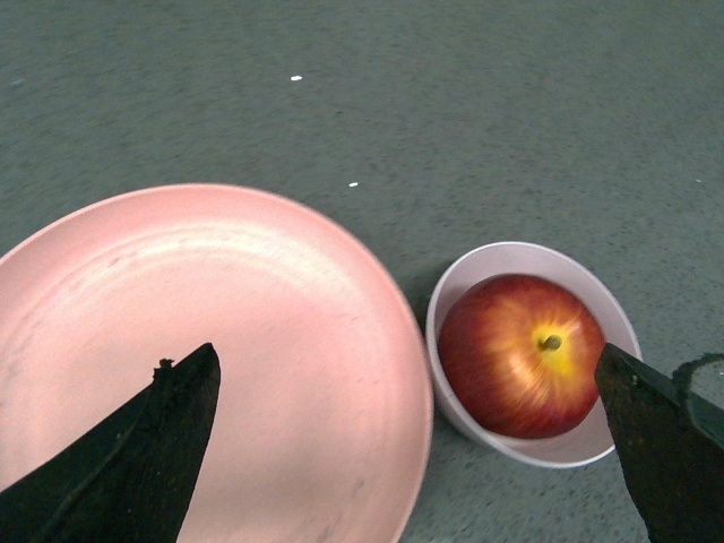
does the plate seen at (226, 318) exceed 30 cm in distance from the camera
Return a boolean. False
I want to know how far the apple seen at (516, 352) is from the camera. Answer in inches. 8.0
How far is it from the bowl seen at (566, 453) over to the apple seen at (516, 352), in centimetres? 5.8
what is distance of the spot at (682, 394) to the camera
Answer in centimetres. 8.1
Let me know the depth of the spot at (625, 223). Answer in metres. 0.350
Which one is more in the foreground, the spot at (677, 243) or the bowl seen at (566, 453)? bowl seen at (566, 453)
